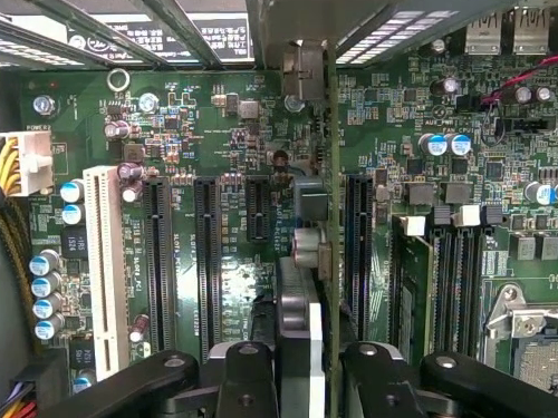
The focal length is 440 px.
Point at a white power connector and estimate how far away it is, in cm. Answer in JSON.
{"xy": [34, 145], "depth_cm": 16.2}
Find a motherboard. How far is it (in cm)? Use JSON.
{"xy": [486, 214], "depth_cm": 16.6}
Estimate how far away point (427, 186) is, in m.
0.177
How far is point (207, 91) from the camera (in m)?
0.175
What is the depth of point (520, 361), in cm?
19.0
